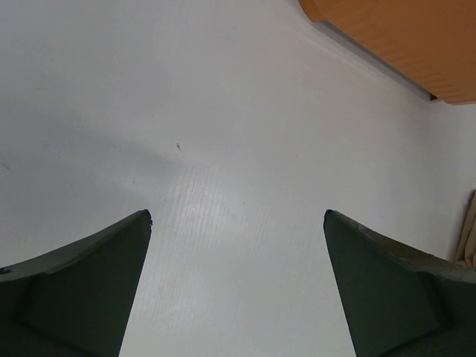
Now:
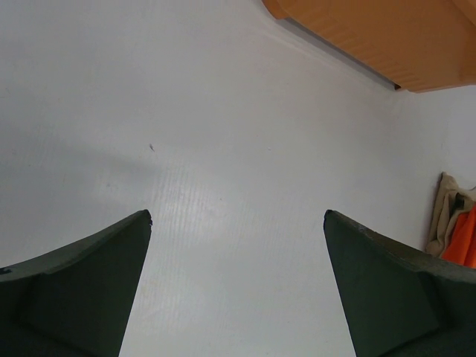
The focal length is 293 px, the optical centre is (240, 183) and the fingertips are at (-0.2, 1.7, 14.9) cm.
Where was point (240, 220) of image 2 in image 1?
[261, 225]
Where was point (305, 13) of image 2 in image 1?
[344, 17]
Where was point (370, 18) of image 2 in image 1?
[414, 25]
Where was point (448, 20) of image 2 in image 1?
out of view
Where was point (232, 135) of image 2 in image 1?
[259, 138]
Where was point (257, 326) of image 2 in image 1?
[272, 334]
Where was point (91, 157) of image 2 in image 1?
[117, 152]
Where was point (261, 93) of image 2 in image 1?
[292, 97]
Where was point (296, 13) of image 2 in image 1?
[334, 16]
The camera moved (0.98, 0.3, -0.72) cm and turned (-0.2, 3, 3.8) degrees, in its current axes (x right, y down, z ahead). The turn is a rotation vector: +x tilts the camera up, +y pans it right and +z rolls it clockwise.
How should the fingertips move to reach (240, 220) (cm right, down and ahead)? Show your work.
In image 1: (261, 225)
Lens distortion: small
Corrected for the turn = (261, 225) rotated by (0.2, -3, -3.8) degrees = (248, 223)
Disparity in x = 248 − 240 = 8 px, too small to triangulate
Depth ≈ 32.1 cm
Right of the camera = (x − centre x) × depth / focal length = (240 − 240) × 32.1 / 293 = 0.0 cm
Down from the camera = (y − centre y) × depth / focal length = (220 − 183) × 32.1 / 293 = 4.1 cm
From the fingertips = (right, down, depth) − fingertips = (0.0, 4.1, 32.1) − (-0.2, 1.7, 14.9) = (0.2, 2.4, 17.2) cm
Would the fingertips close on that exact spot? no
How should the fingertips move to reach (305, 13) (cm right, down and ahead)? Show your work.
In image 1: (344, 17)
Lens distortion: small
Corrected for the turn = (344, 17) rotated by (0.2, -3, -3.8) degrees = (316, 12)
Disparity in x = 316 − 305 = 11 px
Pixels from centre = 316 − 240 = 76 px
Depth = (focal length × move right − pixels from centre × move ahead) / disparity = (293 × 0.98 − 76 × (-0.72)) / 11 = (287.14 − (-54.72)) / 11 = 341.86 / 11 = 31.1 cm
Right of the camera ≈ 7.0 cm
Down from the camera ≈ -18.2 cm
From the fingertips = (right, down, depth) − fingertips = (7.0, -18.2, 31.1) − (-0.2, 1.7, 14.9) = (7.2, -19.9, 16.2) cm
Would the fingertips close on that exact spot? no
